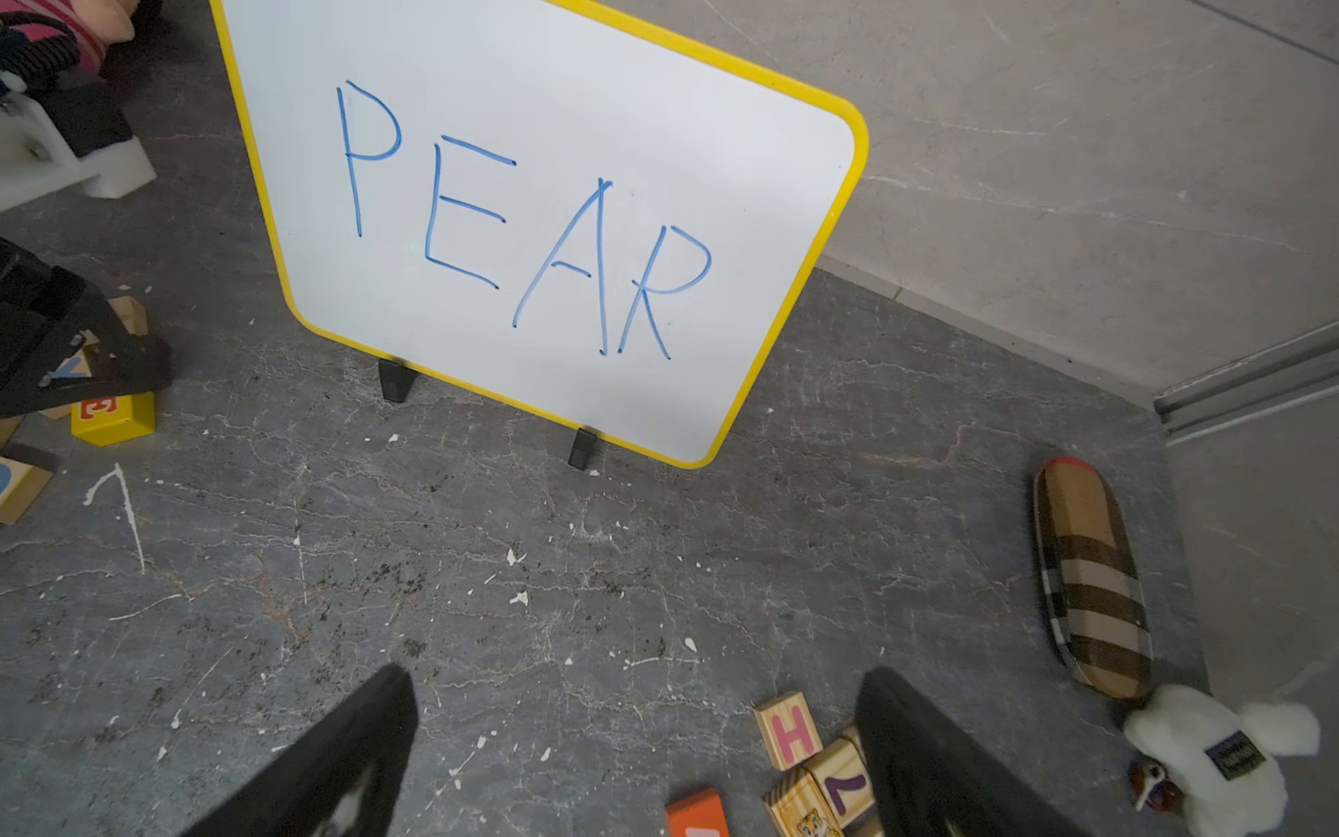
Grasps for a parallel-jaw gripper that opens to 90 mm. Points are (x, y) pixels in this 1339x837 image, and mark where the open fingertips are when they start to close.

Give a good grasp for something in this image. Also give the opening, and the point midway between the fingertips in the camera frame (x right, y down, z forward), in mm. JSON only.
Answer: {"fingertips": [[746, 746], [817, 708]], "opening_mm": 52, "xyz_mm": [85, 177, 289]}

